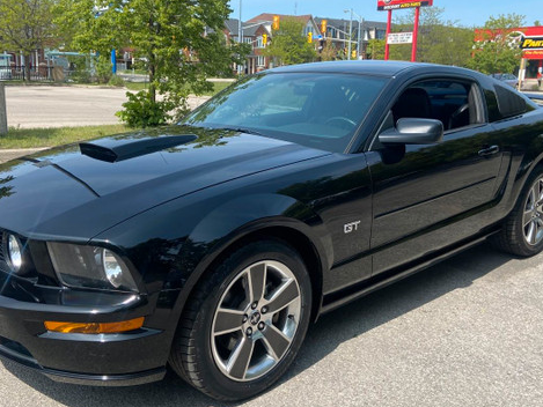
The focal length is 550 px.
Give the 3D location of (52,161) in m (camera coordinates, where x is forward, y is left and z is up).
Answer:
(3.02, 1.21, 0.23)

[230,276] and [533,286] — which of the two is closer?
[230,276]

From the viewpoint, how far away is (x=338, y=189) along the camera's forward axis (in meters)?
2.85

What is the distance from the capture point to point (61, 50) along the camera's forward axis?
40.2 meters

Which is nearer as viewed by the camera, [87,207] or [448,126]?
[87,207]

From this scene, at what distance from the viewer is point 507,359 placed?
3.07m

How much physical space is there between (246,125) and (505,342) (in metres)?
2.02

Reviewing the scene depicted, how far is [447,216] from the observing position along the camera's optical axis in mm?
3629

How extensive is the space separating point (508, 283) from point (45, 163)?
3.29 meters

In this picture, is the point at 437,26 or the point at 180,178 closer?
the point at 180,178

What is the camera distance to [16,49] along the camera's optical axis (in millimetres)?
37822

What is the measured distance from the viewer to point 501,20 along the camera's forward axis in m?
56.0

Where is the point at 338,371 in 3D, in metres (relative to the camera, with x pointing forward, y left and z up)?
(2.89, -0.34, -0.86)

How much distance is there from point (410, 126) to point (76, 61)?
4605 centimetres

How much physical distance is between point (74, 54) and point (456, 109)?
47.1m

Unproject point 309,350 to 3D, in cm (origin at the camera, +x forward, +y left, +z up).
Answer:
(309, -21, -81)

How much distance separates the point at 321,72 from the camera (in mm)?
3860

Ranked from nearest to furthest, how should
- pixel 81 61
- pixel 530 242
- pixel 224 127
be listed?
pixel 224 127 → pixel 530 242 → pixel 81 61

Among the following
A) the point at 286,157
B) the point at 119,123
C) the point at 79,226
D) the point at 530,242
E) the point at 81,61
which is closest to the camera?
the point at 79,226

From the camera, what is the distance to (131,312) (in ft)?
7.04

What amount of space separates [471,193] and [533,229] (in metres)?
1.21

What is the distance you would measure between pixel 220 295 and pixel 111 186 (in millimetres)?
691

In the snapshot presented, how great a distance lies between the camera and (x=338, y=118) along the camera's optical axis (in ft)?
11.0
